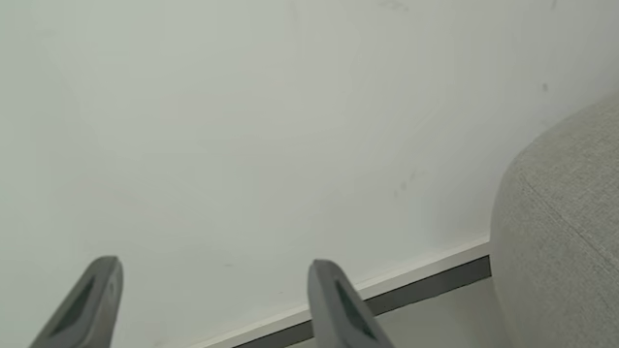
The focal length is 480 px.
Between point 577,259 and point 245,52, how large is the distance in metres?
0.42

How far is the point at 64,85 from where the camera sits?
0.60 meters

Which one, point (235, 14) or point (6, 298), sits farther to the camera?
point (6, 298)

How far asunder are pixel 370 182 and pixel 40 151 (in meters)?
0.47

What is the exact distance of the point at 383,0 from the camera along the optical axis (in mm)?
597

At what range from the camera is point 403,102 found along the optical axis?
2.129ft

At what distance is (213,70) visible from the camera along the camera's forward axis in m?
0.61

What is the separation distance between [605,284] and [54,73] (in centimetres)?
60.9

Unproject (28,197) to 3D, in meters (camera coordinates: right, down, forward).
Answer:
(-0.419, 0.030, 0.652)

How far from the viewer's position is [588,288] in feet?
1.04

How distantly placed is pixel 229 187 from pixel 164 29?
0.22m

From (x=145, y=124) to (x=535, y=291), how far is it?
488 mm

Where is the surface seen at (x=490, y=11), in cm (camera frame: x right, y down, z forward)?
(20.1, -18.3, 61.4)

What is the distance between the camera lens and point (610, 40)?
64.1 centimetres

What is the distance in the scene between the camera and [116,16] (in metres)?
0.57

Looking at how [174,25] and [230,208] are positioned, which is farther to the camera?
[230,208]

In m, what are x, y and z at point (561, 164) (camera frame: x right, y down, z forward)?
(0.183, -0.005, 0.390)

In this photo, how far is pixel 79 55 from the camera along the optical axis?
584mm

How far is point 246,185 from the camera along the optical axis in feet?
2.22

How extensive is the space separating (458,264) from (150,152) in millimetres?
482

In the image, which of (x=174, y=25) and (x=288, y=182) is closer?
(x=174, y=25)
